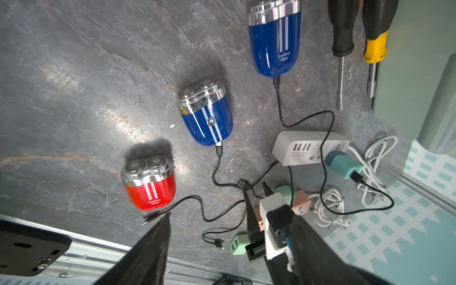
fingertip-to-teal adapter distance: 27.2 cm.
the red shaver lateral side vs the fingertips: Left.
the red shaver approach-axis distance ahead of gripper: 8.2 cm.
